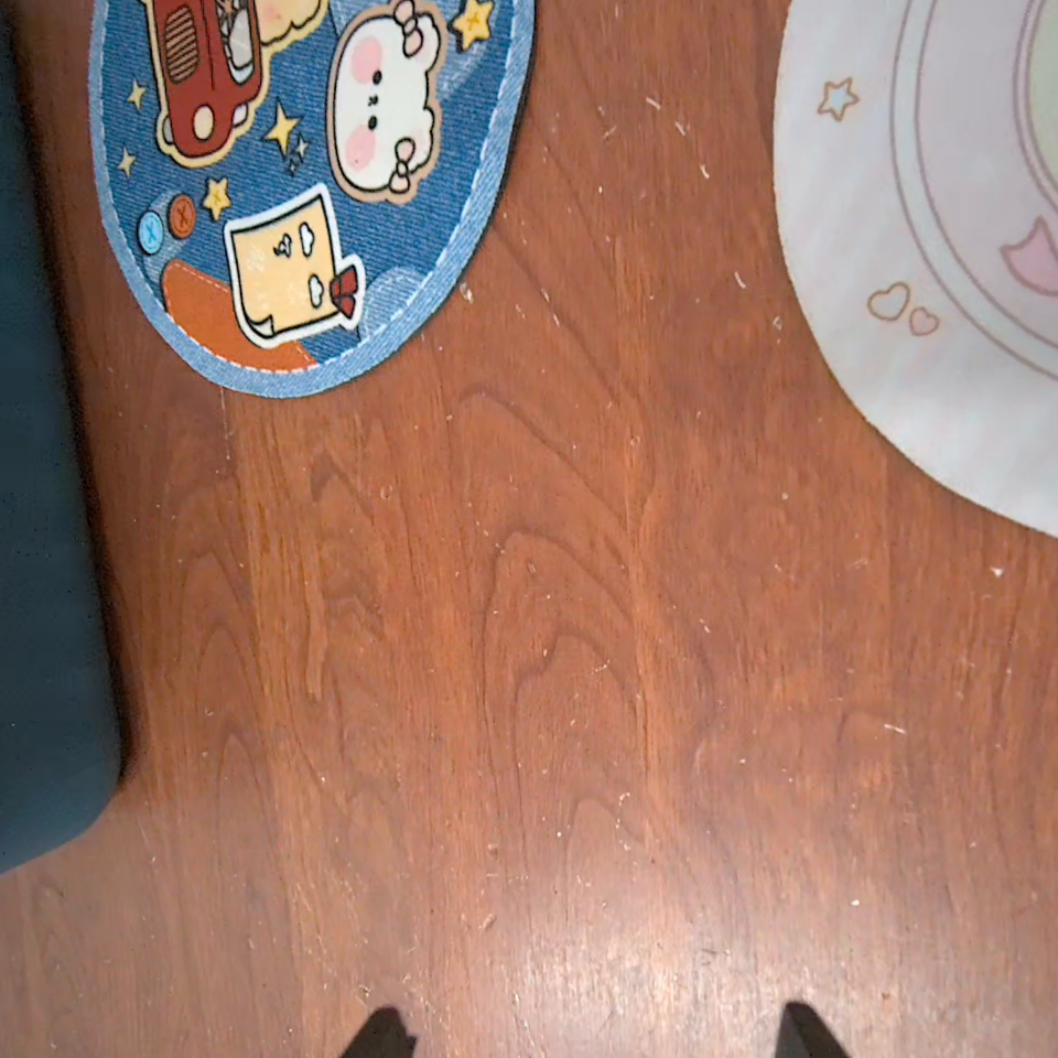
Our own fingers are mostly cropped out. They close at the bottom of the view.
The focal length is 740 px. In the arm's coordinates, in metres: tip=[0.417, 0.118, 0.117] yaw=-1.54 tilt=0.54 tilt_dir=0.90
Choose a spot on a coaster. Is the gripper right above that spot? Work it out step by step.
Coaster: pixel (298, 110)
Going straight down, the gripper lands at: (774, 795)
Error right in the picture ≈ -0.148 m
Error up in the picture ≈ 0.178 m
Picture right, in the arm's axes = (cos(yaw), sin(yaw)) = (cos(-1.54), sin(-1.54)) = (0.031, -1.000)
Picture up, in the arm's axes = (-sin(yaw), cos(yaw)) = (1.000, 0.031)
Move = error right × picture right + error up × picture up = -0.148 × (0.031, -1.000) + 0.178 × (1.000, 0.031) = (0.173, 0.154) m
Target = tip + move = (0.417, 0.118) + (0.173, 0.154) = (0.590, 0.272) m
Distance to move = √(0.173² + 0.154²) = 0.232 m
Lined up (within 0.02 m)? 0.232 ≥ 0.02, so no
